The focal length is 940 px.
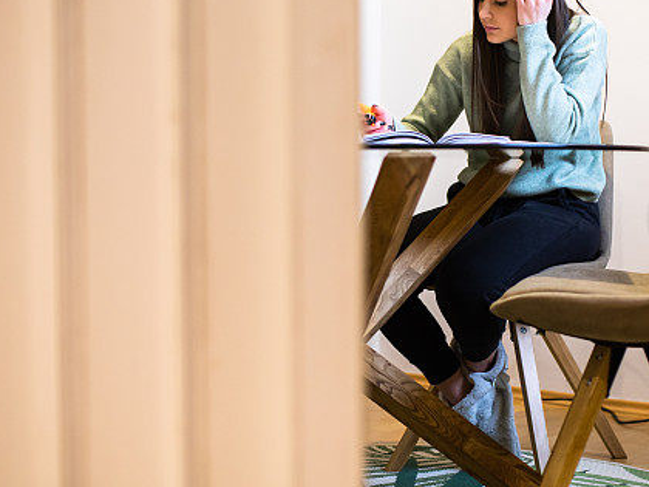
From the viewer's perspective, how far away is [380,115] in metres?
1.79

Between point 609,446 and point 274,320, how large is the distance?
70.1 inches

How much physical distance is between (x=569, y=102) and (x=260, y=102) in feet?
4.62

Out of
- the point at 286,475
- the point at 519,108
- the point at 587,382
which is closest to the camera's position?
the point at 286,475

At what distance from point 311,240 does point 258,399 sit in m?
0.10

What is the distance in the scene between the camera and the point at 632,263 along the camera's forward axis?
263 centimetres

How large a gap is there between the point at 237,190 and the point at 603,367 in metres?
0.90

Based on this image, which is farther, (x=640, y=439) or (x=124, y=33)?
(x=640, y=439)

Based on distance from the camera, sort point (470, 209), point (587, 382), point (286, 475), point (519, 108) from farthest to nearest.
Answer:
1. point (519, 108)
2. point (470, 209)
3. point (587, 382)
4. point (286, 475)

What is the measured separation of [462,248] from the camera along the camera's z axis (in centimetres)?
173

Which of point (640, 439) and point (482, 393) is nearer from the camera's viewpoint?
point (482, 393)

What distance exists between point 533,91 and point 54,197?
4.59 ft

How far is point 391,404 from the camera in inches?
60.0

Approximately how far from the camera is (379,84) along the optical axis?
10.5 feet

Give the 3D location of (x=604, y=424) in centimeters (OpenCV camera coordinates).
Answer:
(64, 41, 213)

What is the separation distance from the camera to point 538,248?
1709mm

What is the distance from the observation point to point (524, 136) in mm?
1991

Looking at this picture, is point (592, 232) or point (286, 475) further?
point (592, 232)

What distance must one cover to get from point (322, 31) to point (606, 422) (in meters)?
1.81

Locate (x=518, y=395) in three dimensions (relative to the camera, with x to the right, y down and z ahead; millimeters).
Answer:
(580, 452, 2787)

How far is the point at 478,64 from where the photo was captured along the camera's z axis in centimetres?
206

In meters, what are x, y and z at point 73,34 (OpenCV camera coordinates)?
(-0.15, -0.12, 0.55)

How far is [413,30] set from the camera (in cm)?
308
